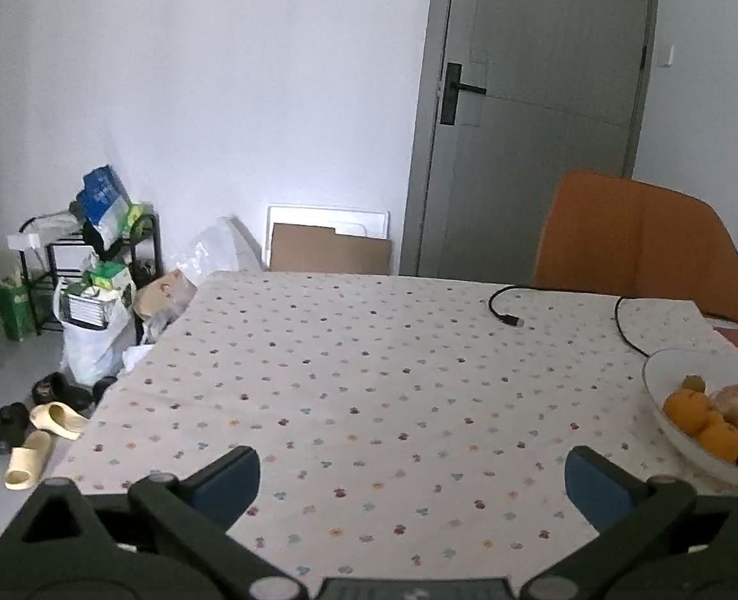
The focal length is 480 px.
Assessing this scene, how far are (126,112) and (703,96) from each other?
203.2 cm

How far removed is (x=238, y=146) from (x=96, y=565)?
175.4cm

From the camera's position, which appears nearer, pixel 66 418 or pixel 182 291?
pixel 66 418

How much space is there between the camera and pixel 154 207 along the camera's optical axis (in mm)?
1726

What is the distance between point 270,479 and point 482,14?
166.2 centimetres

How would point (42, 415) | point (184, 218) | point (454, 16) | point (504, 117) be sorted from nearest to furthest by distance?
point (42, 415) → point (454, 16) → point (504, 117) → point (184, 218)

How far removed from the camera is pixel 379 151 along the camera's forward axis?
5.433 ft

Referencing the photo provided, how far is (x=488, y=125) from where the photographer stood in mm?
1585

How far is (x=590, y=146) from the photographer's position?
62.76 inches

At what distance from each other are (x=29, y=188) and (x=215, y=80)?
978mm

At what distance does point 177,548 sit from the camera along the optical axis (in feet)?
0.235

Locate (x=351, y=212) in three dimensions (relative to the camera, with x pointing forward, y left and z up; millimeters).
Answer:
(1727, 68, 320)

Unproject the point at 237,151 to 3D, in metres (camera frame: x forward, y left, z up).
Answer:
(1.651, 0.489, 0.549)

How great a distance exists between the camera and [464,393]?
0.381 m

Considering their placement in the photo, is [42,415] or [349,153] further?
[349,153]

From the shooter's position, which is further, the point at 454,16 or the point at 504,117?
the point at 504,117

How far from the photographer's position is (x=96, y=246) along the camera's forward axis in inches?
62.97

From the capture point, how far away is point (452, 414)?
354mm

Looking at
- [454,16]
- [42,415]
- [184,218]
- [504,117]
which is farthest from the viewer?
[184,218]

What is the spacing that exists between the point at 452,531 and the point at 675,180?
1.560 meters

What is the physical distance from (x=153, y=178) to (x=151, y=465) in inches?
65.87

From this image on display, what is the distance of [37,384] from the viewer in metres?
1.353

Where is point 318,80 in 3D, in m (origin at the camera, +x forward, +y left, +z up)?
(1.555, 0.191, 0.774)
